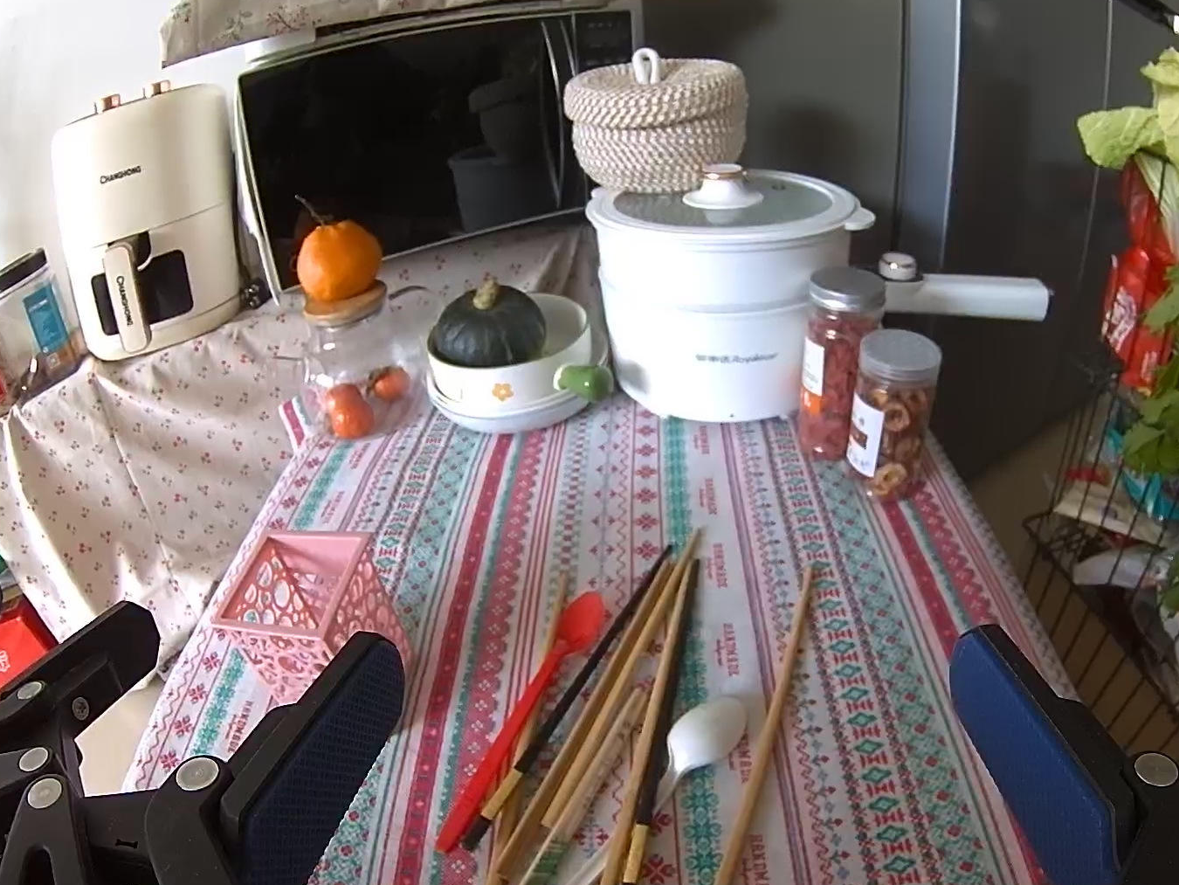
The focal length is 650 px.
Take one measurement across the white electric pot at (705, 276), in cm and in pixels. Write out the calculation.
Actual size ~ 22.4 cm
Opposite edges: (721, 165), (765, 418)
Size in the image = sqrt((765 - 721)**2 + (418 - 165)**2) = 257 px
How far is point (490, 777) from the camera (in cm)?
30.0
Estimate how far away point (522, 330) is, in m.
0.55
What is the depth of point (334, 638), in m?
0.28
